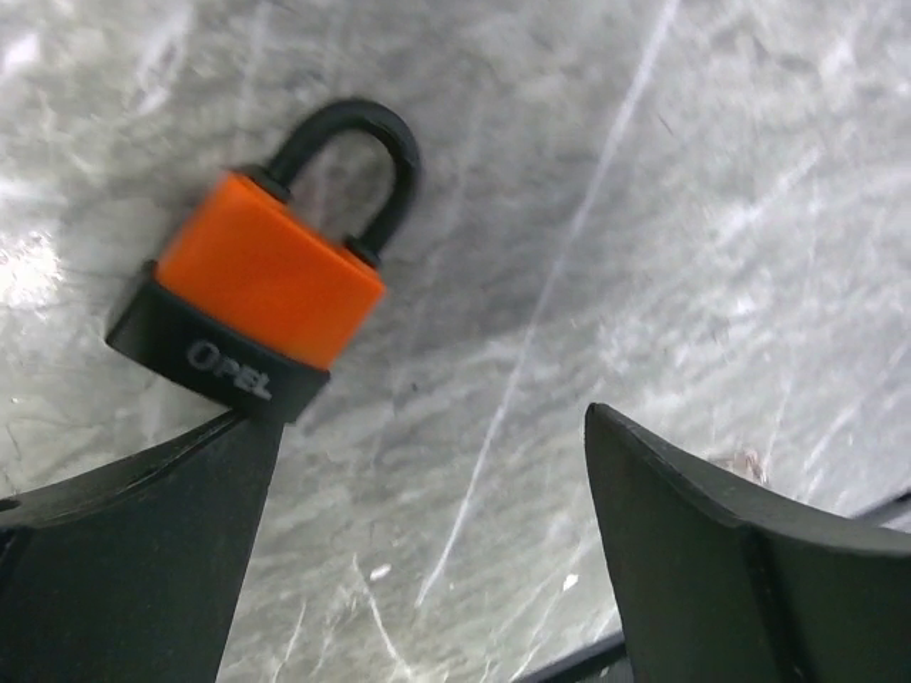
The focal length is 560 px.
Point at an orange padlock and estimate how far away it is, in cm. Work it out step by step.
Pixel: (251, 302)
Edge pixels: (192, 389), (378, 103)
Apparent span = sqrt((378 - 192)**2 + (389 - 103)**2) = 341 px
Actual span ~ 7.3 cm
Distance = focal length * actual span / apparent span = 560 * 7.3 / 341 = 12.0 cm
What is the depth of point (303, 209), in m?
0.131
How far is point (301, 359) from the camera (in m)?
0.128
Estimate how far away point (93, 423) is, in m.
0.137
